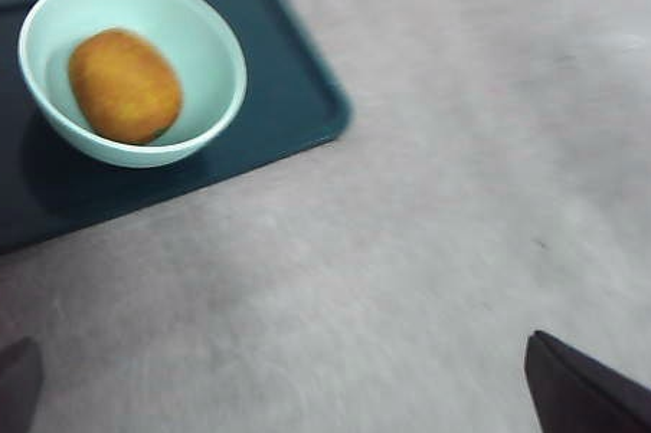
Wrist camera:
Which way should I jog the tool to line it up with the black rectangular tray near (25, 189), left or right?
Left, no doubt.
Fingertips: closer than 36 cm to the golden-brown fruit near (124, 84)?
yes
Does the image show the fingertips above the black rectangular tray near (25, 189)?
No.
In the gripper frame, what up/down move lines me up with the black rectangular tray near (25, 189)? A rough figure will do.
Move 2 in down.
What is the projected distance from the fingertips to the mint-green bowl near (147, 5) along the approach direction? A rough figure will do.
12 in ahead.
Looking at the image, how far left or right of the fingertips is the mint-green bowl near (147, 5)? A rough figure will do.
For the mint-green bowl near (147, 5): 3 in left.
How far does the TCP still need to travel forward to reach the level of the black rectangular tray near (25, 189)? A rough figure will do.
10 in in the pointing direction.
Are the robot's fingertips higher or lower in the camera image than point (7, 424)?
In the camera image, the robot's fingertips appear higher than point (7, 424).
